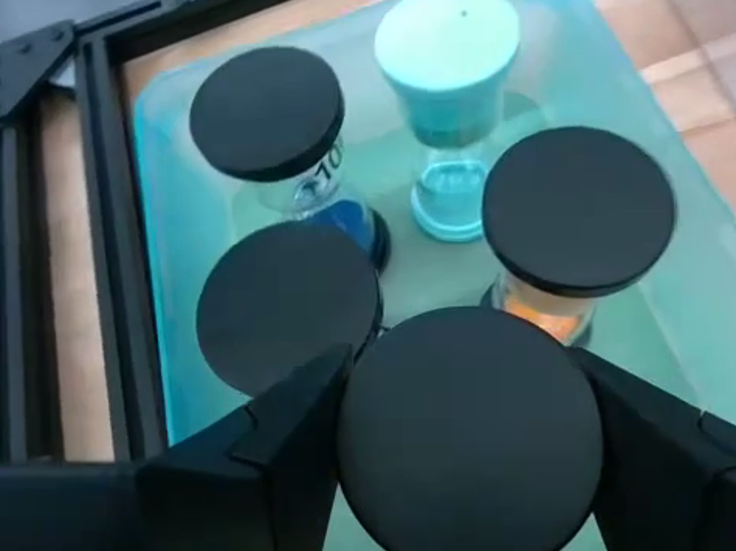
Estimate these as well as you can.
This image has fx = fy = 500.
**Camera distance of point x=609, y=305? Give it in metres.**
~0.208 meters.

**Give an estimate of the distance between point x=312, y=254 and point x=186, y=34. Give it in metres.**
~0.261 meters.

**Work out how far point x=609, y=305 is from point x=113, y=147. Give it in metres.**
~0.258 meters.

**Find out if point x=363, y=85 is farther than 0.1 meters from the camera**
Yes.

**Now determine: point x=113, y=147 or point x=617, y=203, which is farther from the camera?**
Point x=113, y=147.

